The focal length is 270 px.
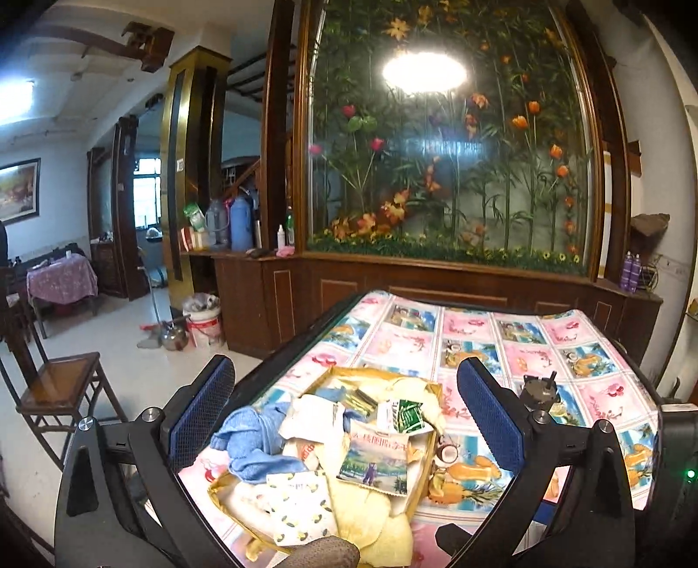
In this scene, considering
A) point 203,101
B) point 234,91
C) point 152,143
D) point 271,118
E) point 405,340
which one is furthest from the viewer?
point 152,143

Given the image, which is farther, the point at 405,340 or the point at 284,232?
the point at 284,232

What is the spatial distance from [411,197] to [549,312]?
1.030 metres

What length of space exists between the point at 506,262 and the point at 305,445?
4.623ft

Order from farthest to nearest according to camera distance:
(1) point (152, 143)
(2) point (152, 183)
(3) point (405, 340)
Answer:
(2) point (152, 183)
(1) point (152, 143)
(3) point (405, 340)

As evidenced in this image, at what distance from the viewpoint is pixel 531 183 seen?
3.772 ft

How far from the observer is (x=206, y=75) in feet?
5.069

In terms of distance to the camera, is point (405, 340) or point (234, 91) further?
point (234, 91)

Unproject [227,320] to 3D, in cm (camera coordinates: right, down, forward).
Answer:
(-84.9, 24.9, 178.7)

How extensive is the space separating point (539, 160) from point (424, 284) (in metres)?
0.996

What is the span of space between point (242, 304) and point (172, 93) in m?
2.019

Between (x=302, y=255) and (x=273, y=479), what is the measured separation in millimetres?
1463

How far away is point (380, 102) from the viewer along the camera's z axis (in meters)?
1.264

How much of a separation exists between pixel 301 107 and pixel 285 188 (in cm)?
56.2

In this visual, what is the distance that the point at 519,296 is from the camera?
124.8 centimetres

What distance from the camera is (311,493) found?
18.0cm

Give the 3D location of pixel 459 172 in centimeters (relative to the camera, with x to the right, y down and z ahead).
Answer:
(61.1, -60.7, 126.4)

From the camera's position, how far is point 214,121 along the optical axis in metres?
1.804

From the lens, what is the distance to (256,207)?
5.590 ft

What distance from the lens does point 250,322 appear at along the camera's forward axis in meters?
1.706

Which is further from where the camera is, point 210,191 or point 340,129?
point 210,191

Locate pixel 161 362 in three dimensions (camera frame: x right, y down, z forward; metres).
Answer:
(-1.366, 0.566, 1.601)

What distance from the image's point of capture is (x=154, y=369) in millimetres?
1509
